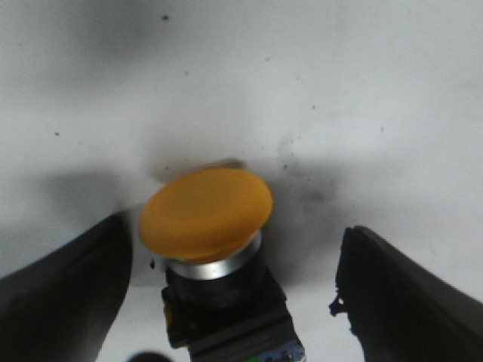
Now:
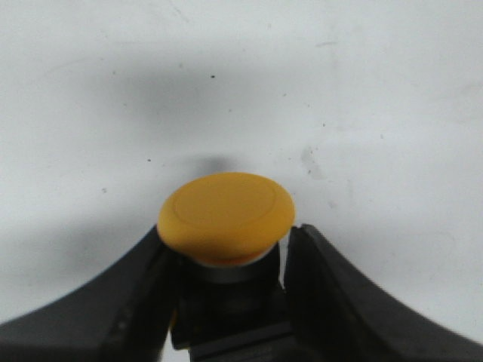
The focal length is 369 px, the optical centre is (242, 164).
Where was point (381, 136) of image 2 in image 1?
[382, 129]
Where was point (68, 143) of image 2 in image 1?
out of view
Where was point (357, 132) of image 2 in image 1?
[354, 120]
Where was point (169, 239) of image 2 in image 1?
moved
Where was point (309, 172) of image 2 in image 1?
[285, 166]
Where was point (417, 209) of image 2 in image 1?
[404, 218]
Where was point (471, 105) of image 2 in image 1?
out of view
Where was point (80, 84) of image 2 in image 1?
out of view
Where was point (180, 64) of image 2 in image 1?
out of view
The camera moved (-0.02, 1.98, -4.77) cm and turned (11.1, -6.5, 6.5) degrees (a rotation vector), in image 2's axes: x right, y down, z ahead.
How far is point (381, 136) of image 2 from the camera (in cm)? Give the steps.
Match in image 1: (382, 129)
Lens distortion: small
Without the rotation = (382, 129) rotated by (-11.1, 6.5, -6.5) degrees = (431, 182)
Disparity in x = 431 - 381 = 50 px
Pixels from centre = 431 - 242 = 189 px
Depth = (focal length × move right - pixels from centre × move ahead) / disparity = (369 × (-0.02) - 189 × (-4.77)) / 50 = (-7.38 - (-901.53)) / 50 = 894.15 / 50 = 17.9 cm
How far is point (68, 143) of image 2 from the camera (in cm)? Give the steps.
Match in image 1: out of view, so can't triangulate
Depth ≈ 15.5 cm
